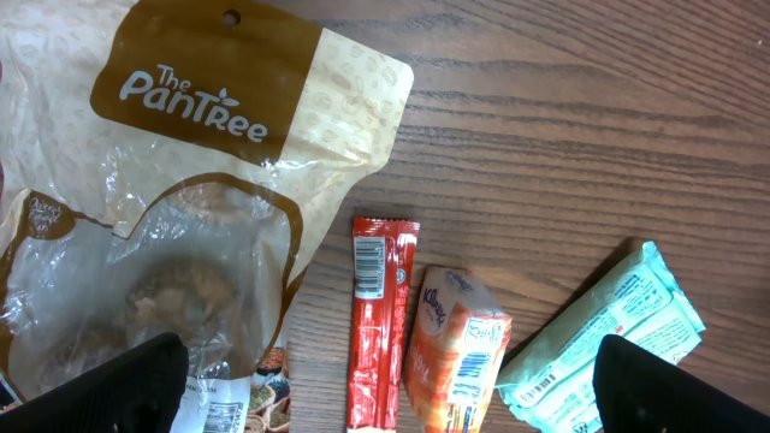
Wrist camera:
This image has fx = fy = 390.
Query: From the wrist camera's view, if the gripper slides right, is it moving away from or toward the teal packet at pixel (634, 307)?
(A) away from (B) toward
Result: (B)
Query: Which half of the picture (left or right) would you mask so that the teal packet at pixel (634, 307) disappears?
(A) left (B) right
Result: (B)
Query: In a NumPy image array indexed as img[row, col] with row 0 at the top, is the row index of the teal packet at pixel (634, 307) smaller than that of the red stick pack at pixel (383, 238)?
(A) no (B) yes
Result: (A)
